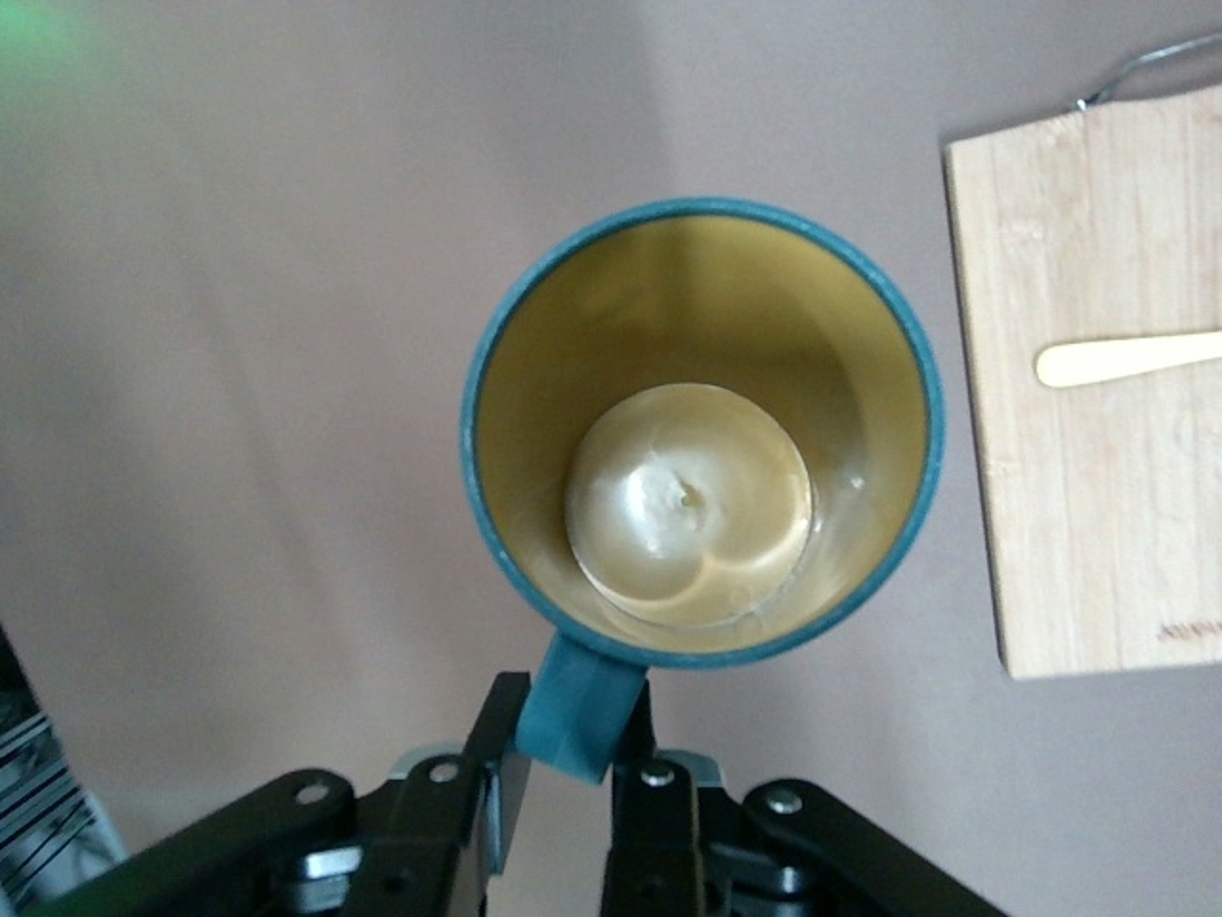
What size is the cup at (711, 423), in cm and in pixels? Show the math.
Actual size ≈ 7.9 cm
Edge pixels: (500, 565), (902, 297)
Size in the image = sqrt((902 - 500)^2 + (565 - 297)^2) = 483 px
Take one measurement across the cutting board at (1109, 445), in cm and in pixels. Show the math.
Actual size ≈ 32.8 cm
Edge pixels: (1082, 111), (1128, 669)
Size in the image = sqrt((1128 - 1082)^2 + (669 - 111)^2) = 560 px
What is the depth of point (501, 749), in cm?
13.0
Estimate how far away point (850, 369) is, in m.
0.142
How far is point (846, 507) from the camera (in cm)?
15.8
